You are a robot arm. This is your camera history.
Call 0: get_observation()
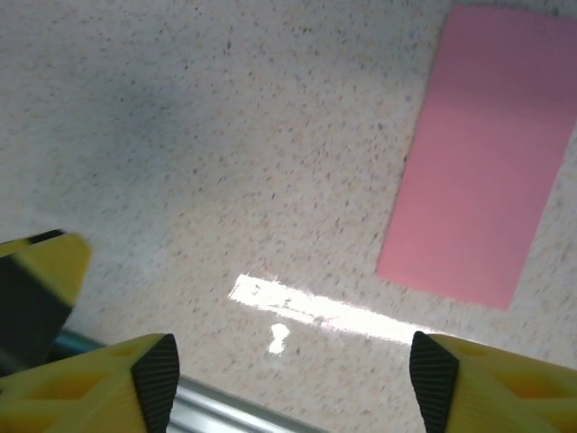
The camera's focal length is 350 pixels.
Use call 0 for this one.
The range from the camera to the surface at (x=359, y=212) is 26.9 cm.
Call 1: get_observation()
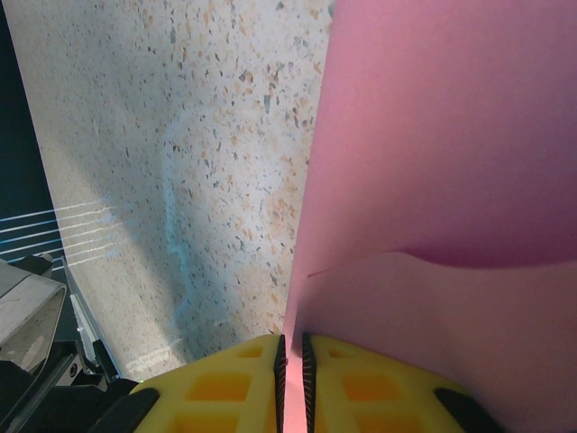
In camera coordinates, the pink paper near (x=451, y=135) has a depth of 5.4 cm.
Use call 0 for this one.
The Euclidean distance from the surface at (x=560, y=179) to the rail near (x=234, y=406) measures 31.5 cm.
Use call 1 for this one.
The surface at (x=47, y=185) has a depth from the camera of 52.3 cm.
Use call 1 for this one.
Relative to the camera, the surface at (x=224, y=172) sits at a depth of 11.2 cm.
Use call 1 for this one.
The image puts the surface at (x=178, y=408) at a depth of 5.7 cm.
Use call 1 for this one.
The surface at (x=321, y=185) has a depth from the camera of 7.7 cm.
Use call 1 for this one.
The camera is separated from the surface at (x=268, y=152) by 9.2 cm.
